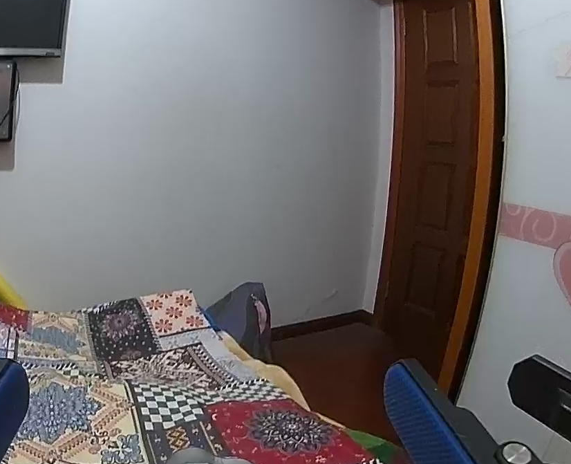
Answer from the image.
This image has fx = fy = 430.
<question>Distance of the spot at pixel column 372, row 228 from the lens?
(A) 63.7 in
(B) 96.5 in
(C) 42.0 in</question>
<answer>B</answer>
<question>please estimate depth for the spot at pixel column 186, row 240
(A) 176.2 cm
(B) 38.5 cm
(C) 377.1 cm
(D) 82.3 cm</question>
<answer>A</answer>
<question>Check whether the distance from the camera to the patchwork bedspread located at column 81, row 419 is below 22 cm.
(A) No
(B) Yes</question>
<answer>A</answer>
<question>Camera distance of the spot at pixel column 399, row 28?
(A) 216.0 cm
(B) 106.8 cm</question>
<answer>A</answer>
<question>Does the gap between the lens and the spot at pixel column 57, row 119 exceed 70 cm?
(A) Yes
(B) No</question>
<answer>A</answer>
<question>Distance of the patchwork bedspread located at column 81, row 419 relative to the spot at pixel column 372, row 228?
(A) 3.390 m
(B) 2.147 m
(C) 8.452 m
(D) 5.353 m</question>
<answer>B</answer>
